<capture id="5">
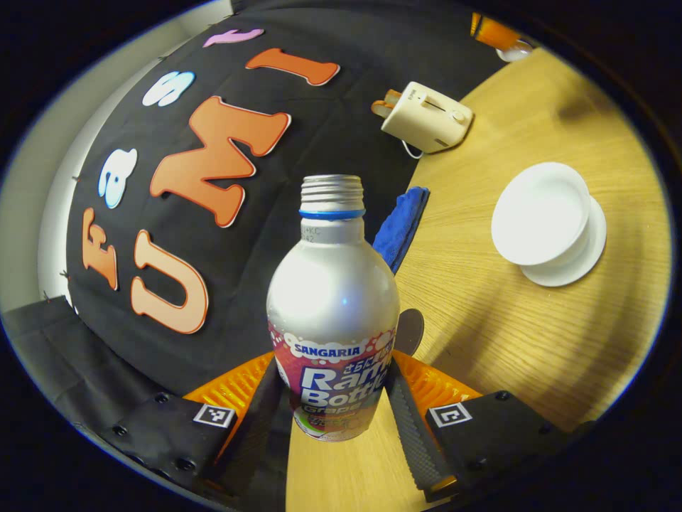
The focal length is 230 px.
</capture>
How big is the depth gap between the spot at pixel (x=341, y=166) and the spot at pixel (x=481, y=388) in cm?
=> about 42.1 centimetres
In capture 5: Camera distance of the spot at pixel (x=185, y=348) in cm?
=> about 52.2 centimetres
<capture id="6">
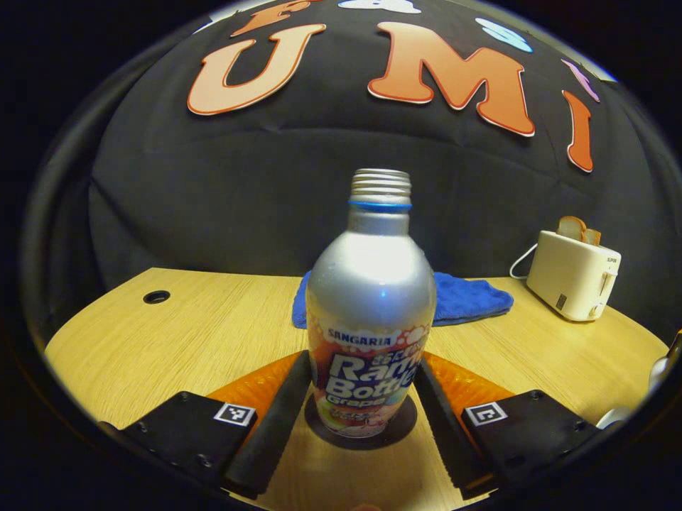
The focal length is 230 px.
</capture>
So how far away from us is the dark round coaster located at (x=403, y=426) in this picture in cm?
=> about 12.0 centimetres
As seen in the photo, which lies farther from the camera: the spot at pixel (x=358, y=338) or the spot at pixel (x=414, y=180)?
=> the spot at pixel (x=414, y=180)
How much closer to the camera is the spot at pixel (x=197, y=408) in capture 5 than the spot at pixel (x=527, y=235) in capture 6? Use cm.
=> 34.6 centimetres
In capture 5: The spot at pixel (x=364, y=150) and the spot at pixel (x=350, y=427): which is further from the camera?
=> the spot at pixel (x=364, y=150)
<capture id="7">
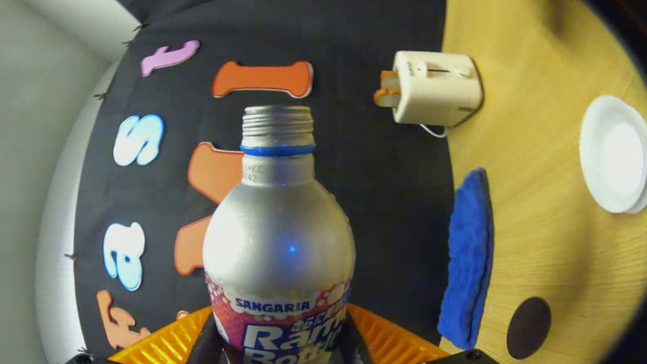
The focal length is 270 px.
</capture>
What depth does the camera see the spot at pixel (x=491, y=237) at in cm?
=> about 37.2 centimetres
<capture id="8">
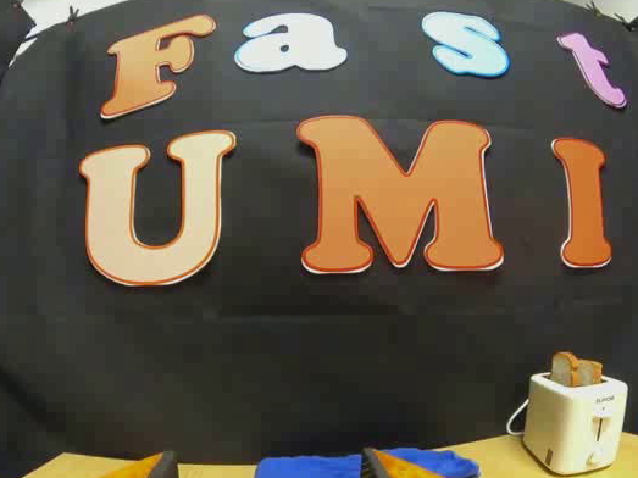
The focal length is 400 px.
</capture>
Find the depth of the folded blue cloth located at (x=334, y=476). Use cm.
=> about 48.9 centimetres
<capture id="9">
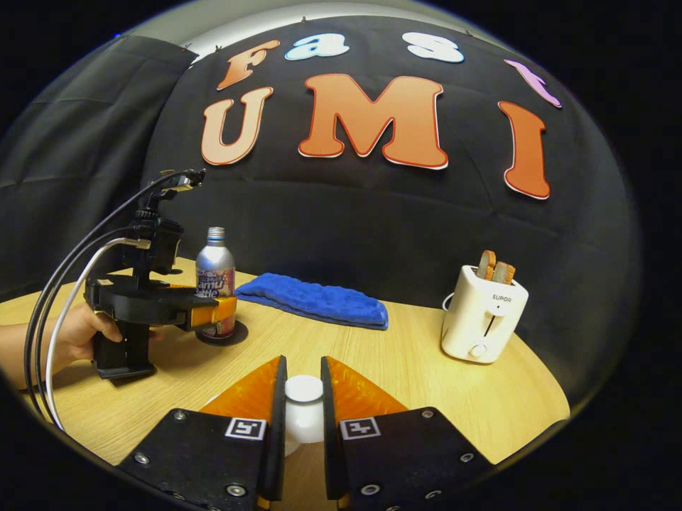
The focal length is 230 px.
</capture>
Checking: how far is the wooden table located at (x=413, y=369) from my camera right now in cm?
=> about 32.1 centimetres
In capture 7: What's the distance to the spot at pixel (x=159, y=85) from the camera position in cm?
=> about 71.3 centimetres
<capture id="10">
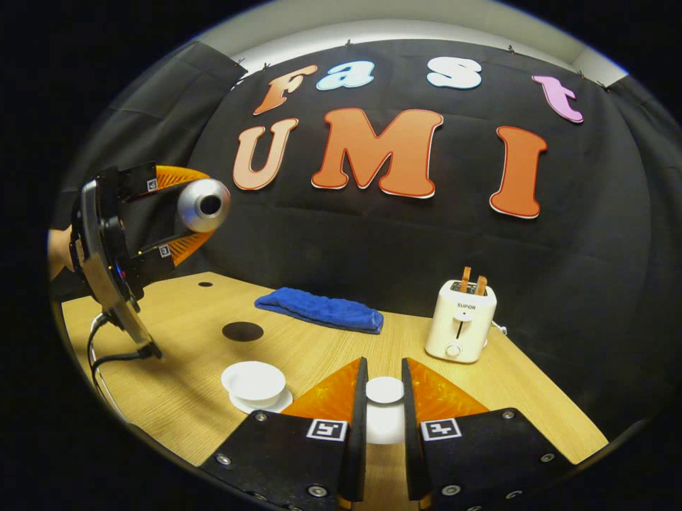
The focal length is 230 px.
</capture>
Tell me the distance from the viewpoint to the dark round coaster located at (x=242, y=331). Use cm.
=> about 47.0 centimetres
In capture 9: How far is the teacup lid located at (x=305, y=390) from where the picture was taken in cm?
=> about 10.7 centimetres
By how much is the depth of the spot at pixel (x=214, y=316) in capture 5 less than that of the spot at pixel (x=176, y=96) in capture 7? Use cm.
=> 17.4 centimetres
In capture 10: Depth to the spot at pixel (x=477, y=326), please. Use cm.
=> about 35.2 centimetres
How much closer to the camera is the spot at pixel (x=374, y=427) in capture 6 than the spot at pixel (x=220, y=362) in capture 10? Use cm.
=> 21.9 centimetres
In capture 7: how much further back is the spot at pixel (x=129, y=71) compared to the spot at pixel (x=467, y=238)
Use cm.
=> about 30.4 centimetres
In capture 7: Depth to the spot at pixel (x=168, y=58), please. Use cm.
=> about 68.3 centimetres
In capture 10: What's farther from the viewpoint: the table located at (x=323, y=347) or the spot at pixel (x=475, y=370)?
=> the table located at (x=323, y=347)
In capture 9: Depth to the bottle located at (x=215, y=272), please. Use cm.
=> about 27.3 centimetres
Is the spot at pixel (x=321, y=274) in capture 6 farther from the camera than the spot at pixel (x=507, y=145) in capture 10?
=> no
